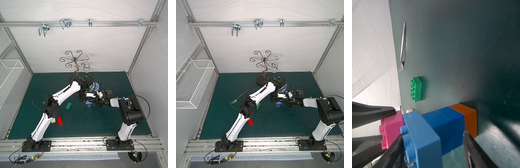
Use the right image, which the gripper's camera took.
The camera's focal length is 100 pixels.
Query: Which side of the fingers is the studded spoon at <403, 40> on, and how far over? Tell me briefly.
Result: 11.7 centimeters left.
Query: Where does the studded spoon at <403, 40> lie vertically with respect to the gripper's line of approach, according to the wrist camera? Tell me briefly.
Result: 6.3 centimeters up in the wrist view.
